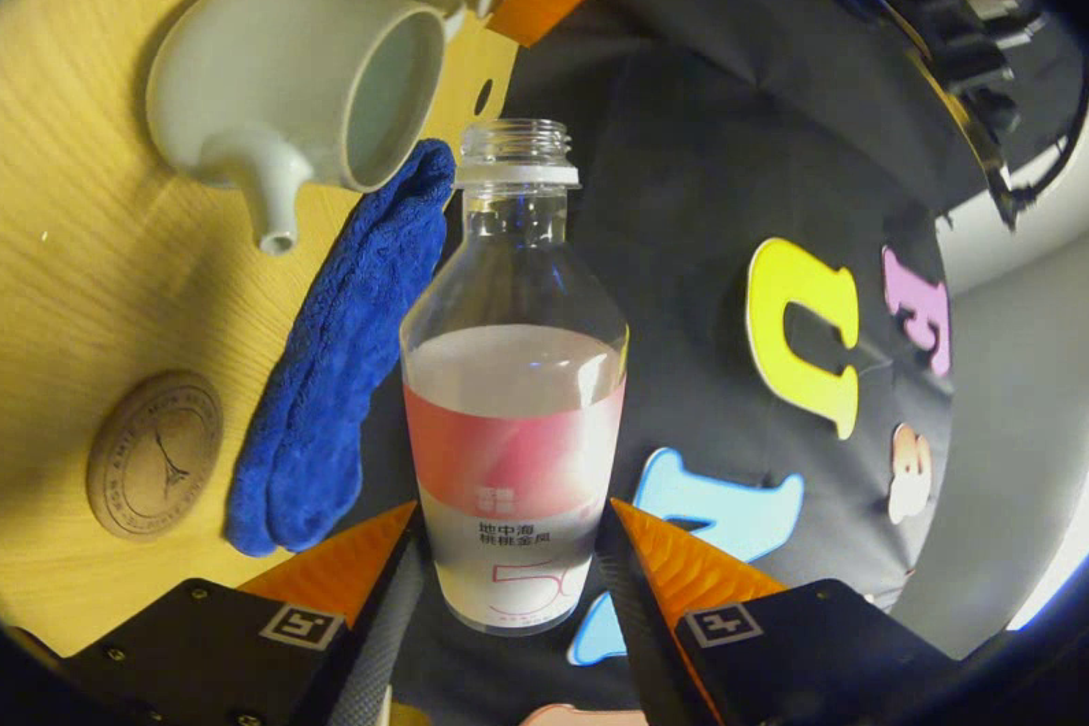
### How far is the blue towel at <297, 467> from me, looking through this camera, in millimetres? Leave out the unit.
235

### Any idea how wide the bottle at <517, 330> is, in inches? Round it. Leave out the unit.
2

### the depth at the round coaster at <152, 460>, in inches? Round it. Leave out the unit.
5

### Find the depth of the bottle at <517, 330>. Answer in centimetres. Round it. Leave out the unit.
9

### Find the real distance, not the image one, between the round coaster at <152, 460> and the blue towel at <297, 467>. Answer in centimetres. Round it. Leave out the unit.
11

